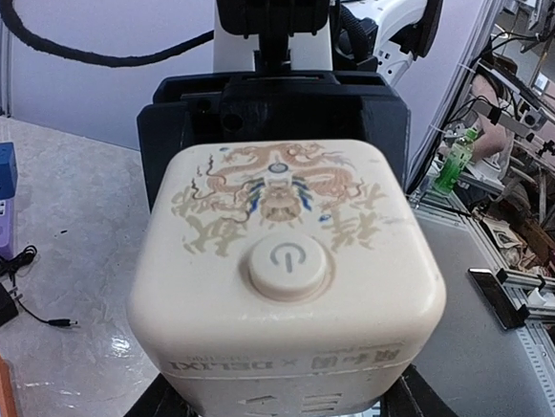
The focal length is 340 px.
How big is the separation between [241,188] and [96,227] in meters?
0.453

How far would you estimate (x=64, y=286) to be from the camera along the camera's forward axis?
345 mm

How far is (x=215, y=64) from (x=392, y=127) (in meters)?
0.078

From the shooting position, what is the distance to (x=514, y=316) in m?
0.539

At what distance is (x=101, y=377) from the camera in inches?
10.94

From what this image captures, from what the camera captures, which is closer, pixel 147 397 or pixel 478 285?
pixel 147 397

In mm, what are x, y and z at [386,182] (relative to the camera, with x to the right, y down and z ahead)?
(22, -5, 67)

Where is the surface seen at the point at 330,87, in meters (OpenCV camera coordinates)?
(0.020, -0.045, 0.118)

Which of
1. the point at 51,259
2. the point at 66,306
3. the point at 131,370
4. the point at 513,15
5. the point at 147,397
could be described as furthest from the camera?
the point at 513,15

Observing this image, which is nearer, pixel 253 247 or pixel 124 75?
pixel 253 247

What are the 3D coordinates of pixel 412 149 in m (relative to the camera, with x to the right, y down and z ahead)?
(0.309, -0.134, 0.726)

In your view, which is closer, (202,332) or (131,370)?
(202,332)

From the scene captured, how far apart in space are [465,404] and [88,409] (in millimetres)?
461

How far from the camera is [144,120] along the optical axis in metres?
0.108

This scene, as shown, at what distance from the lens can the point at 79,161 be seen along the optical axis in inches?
21.61

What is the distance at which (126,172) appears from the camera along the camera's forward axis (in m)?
0.568

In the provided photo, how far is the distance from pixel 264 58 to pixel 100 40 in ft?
2.107

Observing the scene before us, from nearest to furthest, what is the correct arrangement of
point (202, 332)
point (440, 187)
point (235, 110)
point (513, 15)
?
point (202, 332), point (235, 110), point (513, 15), point (440, 187)

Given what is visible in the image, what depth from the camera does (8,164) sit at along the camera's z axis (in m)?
0.350

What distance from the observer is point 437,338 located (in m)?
0.458

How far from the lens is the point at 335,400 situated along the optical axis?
6.8cm

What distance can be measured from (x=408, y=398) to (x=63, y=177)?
1.956 ft

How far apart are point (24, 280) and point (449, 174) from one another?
1.029 m
